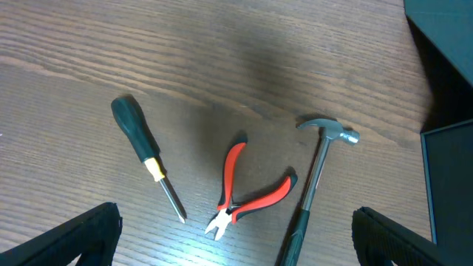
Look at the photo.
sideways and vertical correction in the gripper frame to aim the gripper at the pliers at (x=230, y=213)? Left 0.006 m, down 0.110 m
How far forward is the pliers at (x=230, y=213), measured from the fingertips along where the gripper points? About 0.113 m
